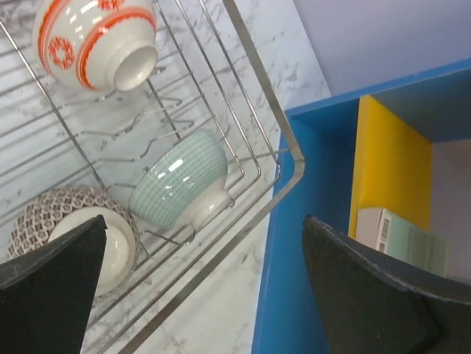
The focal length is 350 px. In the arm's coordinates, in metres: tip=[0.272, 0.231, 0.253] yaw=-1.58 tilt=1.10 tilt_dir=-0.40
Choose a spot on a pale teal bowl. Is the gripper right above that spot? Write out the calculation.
Pale teal bowl: at (182, 191)
Going straight down, the gripper lands at: (55, 221)
Gap right in the picture ≈ 0.071 m
Gap up in the picture ≈ 0.026 m
Picture right, in the arm's axes = (cos(yaw), sin(yaw)) = (cos(-1.58), sin(-1.58)) = (-0.009, -1.000)
Picture up, in the arm's axes = (-sin(yaw), cos(yaw)) = (1.000, -0.009)
Move = gap right · picture right + gap up · picture up = 0.071 · (-0.009, -1.000) + 0.026 · (1.000, -0.009) = (0.025, -0.071) m
New position = tip + move = (0.272, 0.231) + (0.025, -0.071) = (0.297, 0.160) m
Length of the move = √(0.025² + (-0.071)²) = 0.075 m
Lined up (within 0.02 m)? 0.075 ≥ 0.02, so no
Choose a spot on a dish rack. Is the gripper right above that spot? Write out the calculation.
Dish rack: at (9, 135)
Going straight down, the gripper lands at: (55, 221)
Gap right in the picture ≈ -0.045 m
Gap up in the picture ≈ 0.082 m
Picture right, in the arm's axes = (cos(yaw), sin(yaw)) = (cos(-1.58), sin(-1.58)) = (-0.009, -1.000)
Picture up, in the arm's axes = (-sin(yaw), cos(yaw)) = (1.000, -0.009)
Move = gap right · picture right + gap up · picture up = -0.045 · (-0.009, -1.000) + 0.082 · (1.000, -0.009) = (0.082, 0.044) m
New position = tip + move = (0.272, 0.231) + (0.082, 0.044) = (0.354, 0.275) m
Length of the move = √(0.082² + 0.044²) = 0.093 m
Lined up (within 0.02 m)? 0.093 ≥ 0.02, so no
